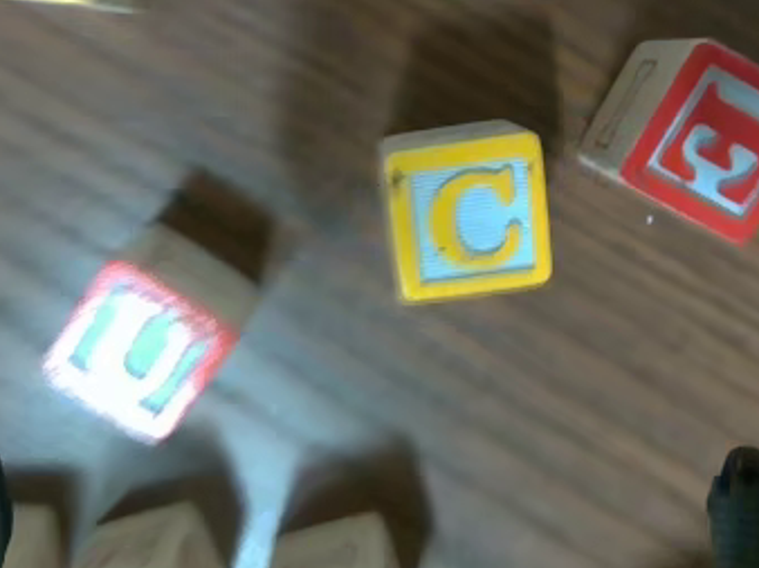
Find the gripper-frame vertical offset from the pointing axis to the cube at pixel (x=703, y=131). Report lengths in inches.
Move the gripper 1.2 in up.
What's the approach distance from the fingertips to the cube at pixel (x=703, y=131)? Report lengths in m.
Approx. 0.060 m.
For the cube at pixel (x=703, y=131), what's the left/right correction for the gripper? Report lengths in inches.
That's 2.6 in to the right.
